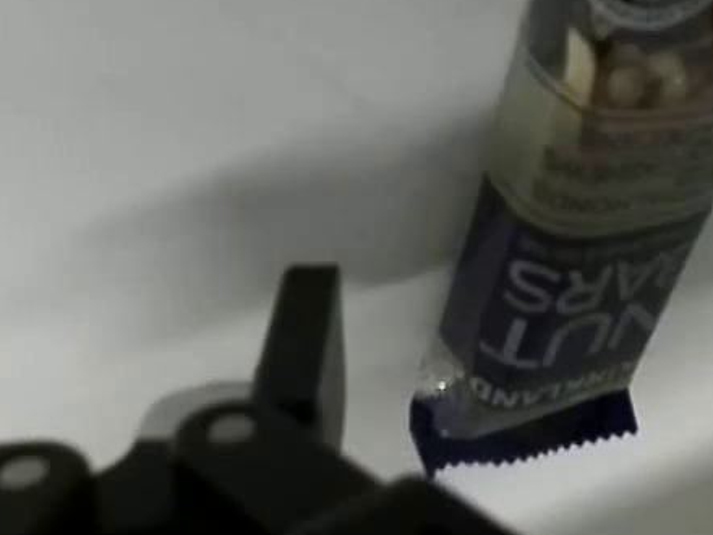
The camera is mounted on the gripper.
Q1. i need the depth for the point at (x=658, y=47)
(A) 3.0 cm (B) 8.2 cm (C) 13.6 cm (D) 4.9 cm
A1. (C) 13.6 cm

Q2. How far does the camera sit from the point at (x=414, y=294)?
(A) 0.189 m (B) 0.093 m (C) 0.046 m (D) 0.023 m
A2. (A) 0.189 m

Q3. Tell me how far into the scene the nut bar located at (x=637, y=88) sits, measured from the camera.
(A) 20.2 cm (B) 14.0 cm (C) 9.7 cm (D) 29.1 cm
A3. (B) 14.0 cm

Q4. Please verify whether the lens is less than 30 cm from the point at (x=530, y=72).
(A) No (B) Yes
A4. (B) Yes

